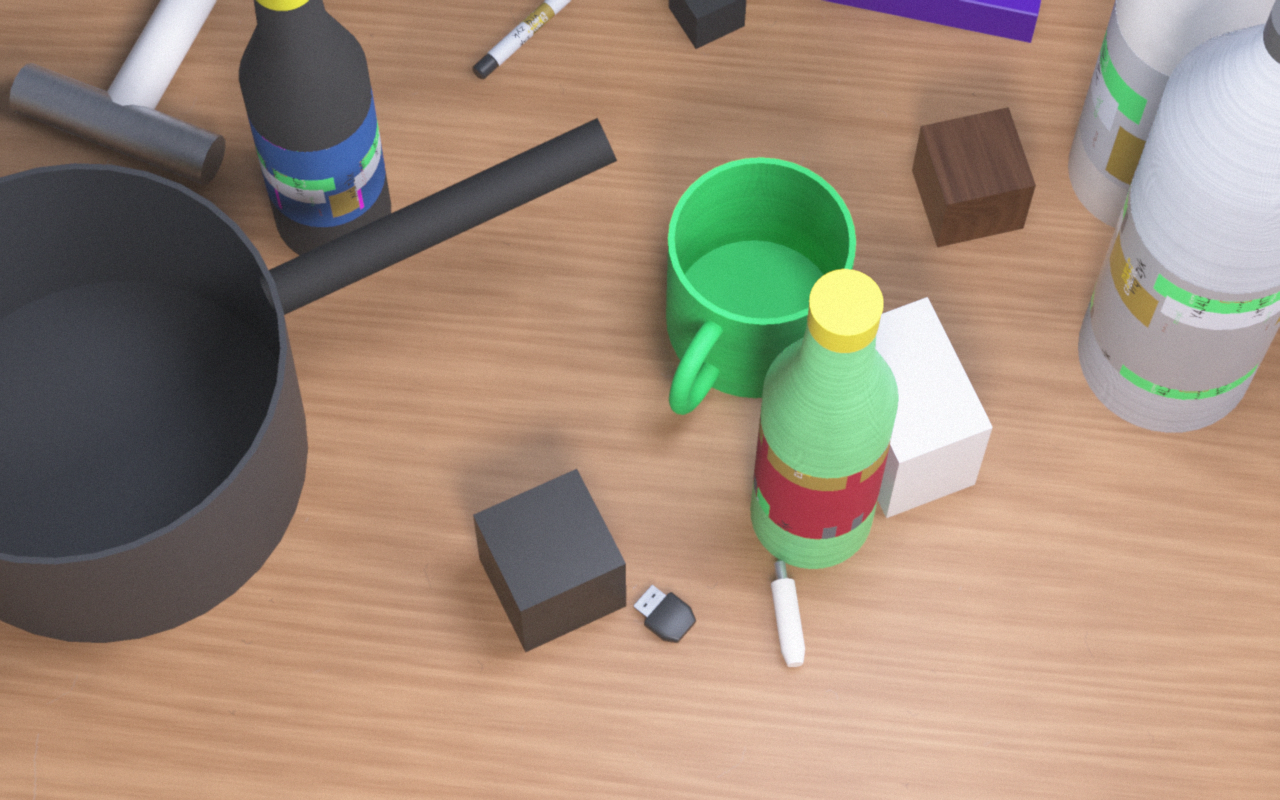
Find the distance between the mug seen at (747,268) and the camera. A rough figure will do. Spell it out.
one hundred thirty-five centimetres
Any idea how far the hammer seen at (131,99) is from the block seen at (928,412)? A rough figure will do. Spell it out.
forty-four centimetres
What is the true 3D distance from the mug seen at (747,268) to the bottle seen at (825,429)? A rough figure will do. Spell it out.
twenty-two centimetres
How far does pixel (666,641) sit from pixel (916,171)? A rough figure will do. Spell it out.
twenty-eight centimetres
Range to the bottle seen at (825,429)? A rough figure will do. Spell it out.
one hundred fifteen centimetres
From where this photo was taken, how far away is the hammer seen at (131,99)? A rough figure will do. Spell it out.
one hundred thirty-seven centimetres
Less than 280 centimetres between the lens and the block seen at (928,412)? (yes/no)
yes
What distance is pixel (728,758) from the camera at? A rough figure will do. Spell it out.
one hundred twenty-five centimetres
